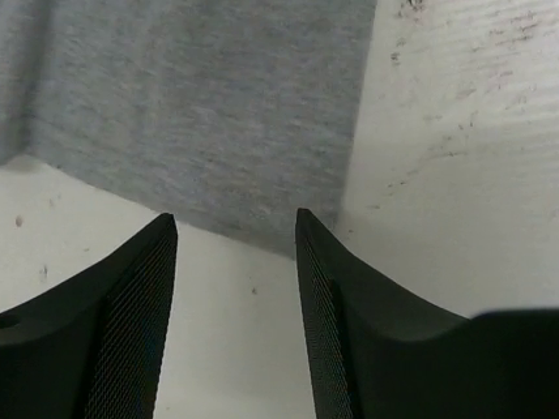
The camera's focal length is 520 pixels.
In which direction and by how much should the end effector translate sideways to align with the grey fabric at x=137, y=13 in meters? left by 0.038 m
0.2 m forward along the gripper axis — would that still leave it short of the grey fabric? no
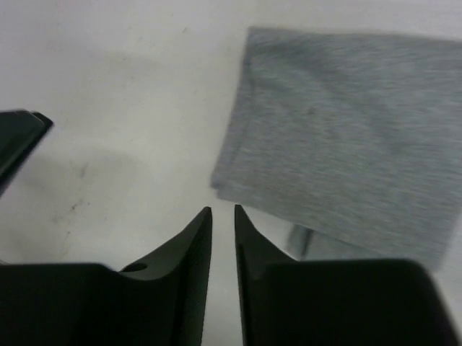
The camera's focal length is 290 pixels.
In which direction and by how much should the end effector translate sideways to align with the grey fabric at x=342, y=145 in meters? right by 0.093 m
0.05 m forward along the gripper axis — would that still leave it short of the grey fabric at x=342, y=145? yes
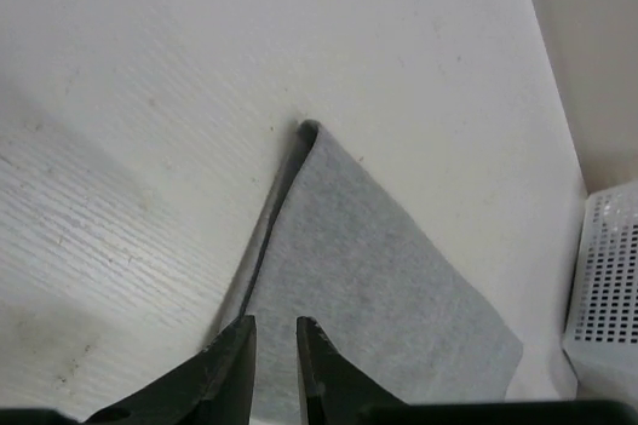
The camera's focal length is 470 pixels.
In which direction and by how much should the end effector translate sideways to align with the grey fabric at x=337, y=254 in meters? right by 0.033 m
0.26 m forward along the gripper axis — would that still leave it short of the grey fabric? no
